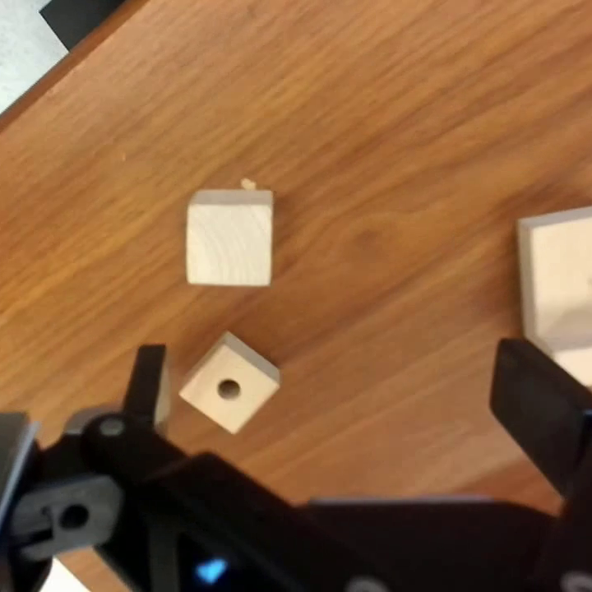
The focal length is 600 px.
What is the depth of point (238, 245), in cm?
20.9
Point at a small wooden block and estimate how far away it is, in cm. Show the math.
Pixel: (233, 381)
Opposite edges: (207, 415), (255, 352)
Size in the image = √((255 − 207)² + (415 − 352)²) = 79 px
Actual size ≈ 3.2 cm
Depth = focal length × actual size ÷ size in the image = 600 × 3.2 ÷ 79 = 24.3 cm
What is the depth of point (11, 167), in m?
0.225
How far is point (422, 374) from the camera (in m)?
0.245
